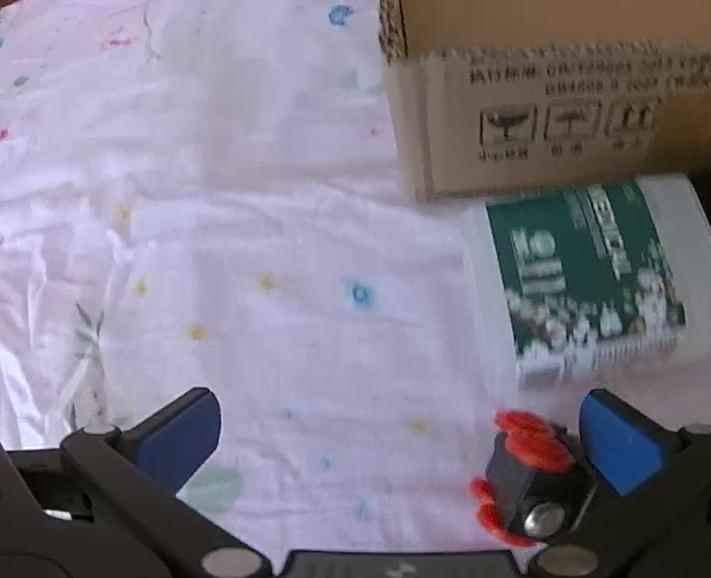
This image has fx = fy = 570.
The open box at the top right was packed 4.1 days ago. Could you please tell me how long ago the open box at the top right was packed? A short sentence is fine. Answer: It was packed 4.1 days ago.
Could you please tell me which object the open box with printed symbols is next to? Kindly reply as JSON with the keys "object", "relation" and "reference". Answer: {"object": "open box with printed symbols", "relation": "next to", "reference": "white container with a green label"}
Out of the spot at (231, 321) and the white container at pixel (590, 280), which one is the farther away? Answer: The spot at (231, 321)
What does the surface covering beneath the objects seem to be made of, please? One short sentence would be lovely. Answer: It seems to be made of fabric.
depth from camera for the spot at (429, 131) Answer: 7.6 inches
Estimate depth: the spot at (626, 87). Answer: 6.7 inches
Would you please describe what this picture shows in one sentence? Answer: A black two-fingered gripper with blue pads is over a pale, patterned cloth, with a small black and red object by its right finger and a green-labelled white container and an open brown box beyond.
